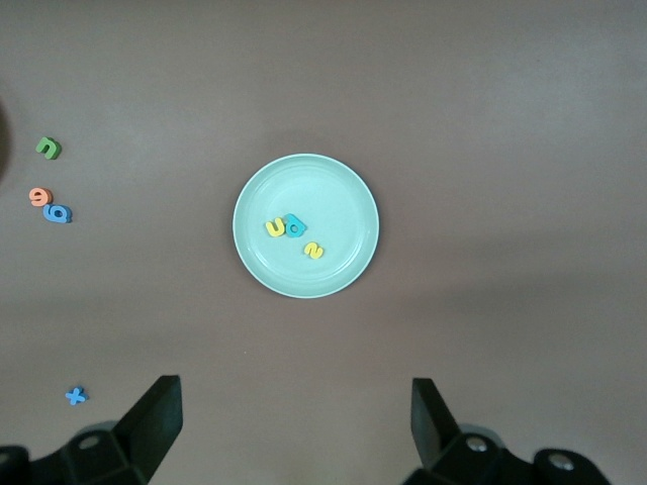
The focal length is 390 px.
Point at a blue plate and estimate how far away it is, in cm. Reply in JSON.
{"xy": [313, 187], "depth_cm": 54.0}
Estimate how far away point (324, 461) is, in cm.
62.5
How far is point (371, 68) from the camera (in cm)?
51.9
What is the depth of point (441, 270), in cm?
56.7
